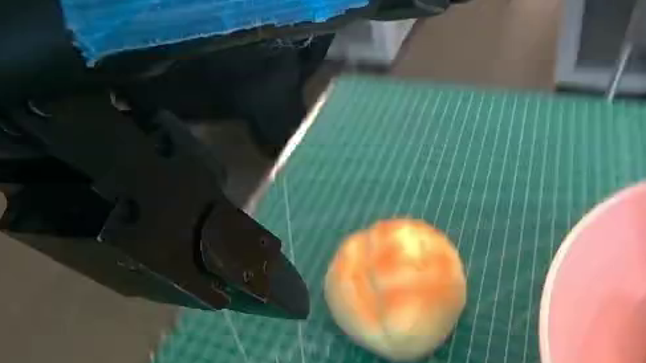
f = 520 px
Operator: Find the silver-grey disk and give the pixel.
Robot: Silver-grey disk not found
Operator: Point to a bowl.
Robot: 609,286
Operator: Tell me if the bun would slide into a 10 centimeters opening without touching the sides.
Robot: Yes
